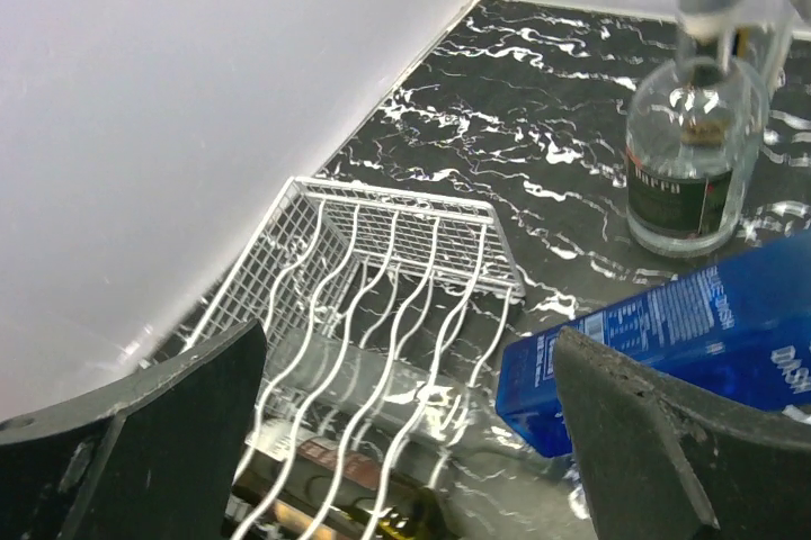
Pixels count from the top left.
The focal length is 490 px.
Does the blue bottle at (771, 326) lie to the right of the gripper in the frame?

Yep.

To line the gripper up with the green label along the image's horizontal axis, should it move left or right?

Right.

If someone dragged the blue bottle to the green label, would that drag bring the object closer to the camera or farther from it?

Farther.

